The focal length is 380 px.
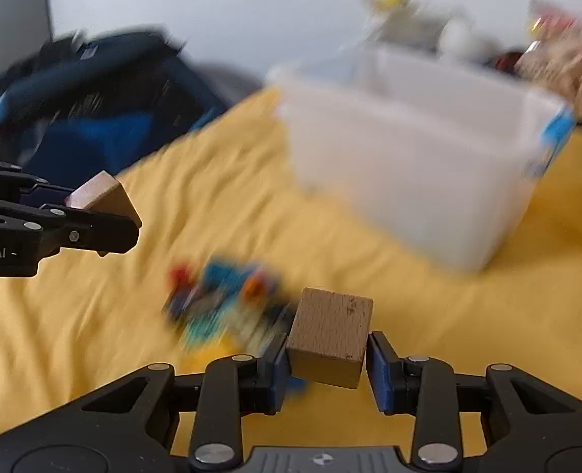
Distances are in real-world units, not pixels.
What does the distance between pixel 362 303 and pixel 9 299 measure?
355mm

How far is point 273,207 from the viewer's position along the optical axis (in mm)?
407

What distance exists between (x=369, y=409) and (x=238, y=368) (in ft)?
0.535

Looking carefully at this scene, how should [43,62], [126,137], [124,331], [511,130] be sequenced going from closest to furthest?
[124,331] → [511,130] → [126,137] → [43,62]

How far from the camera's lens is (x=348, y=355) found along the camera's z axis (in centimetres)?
12.2

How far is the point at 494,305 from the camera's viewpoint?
283mm

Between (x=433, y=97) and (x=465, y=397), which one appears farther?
(x=433, y=97)

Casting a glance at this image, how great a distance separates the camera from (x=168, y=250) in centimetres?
36.6

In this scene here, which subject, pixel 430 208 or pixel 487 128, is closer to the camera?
pixel 430 208

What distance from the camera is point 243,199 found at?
1.391 feet

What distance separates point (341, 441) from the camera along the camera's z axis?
0.684 ft

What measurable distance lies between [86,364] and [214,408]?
0.247 metres

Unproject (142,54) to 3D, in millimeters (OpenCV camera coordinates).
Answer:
(-308, -366, 668)

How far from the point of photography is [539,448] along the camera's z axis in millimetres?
47

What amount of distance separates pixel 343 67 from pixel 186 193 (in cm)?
23.9

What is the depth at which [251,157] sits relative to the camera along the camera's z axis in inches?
19.26

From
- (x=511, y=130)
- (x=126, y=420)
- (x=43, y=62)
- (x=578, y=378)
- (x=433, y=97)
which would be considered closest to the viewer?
(x=126, y=420)

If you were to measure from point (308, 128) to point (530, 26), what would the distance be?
49.5 cm

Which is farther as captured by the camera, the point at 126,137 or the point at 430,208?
the point at 126,137

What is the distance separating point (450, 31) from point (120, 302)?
614 mm

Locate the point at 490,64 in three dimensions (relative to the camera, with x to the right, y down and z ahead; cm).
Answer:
(30.5, -27.7, 49.5)

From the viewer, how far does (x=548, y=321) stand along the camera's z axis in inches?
10.15

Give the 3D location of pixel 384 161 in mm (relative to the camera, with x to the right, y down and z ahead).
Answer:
(79, -65, 314)
